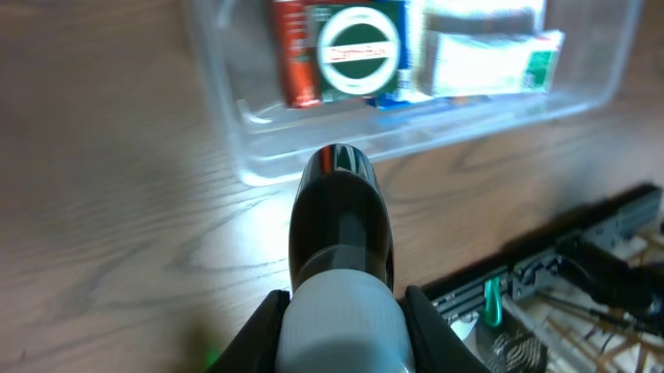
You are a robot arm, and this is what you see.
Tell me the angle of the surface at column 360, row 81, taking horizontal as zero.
about 2 degrees
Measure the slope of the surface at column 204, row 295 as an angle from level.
about 0 degrees
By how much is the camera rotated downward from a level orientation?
about 60 degrees
